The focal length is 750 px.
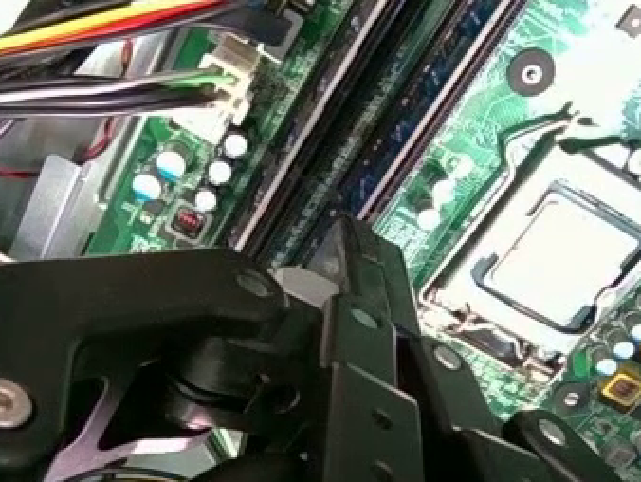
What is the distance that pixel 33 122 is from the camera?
0.226 meters

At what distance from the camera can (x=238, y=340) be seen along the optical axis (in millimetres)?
111

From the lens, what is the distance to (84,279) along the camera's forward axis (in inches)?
3.85

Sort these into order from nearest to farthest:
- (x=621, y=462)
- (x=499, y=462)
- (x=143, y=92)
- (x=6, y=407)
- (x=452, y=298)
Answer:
1. (x=6, y=407)
2. (x=499, y=462)
3. (x=143, y=92)
4. (x=452, y=298)
5. (x=621, y=462)

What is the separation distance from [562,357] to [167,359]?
0.155 metres

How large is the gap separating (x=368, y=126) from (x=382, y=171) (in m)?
0.013

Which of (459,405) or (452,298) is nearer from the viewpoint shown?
(459,405)

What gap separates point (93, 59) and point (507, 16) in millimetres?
109

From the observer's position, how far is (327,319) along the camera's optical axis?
119 millimetres

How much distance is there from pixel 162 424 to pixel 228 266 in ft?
0.087

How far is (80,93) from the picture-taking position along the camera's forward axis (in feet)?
0.498

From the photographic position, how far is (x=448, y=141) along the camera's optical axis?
0.205 metres

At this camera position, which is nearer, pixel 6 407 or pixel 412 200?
pixel 6 407

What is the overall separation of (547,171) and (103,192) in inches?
4.99

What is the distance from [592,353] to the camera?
229mm

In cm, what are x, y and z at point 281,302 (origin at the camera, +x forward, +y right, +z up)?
(11.9, -0.6, -1.0)

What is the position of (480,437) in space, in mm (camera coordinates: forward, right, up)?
(103, 22, -27)

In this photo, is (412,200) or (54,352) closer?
(54,352)

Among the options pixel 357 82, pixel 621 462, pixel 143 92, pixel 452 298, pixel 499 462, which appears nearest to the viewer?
pixel 499 462

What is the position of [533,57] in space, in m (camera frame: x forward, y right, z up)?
(0.195, 0.053, 0.045)

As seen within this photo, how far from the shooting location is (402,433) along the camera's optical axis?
0.093 m

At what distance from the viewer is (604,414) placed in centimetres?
24.4
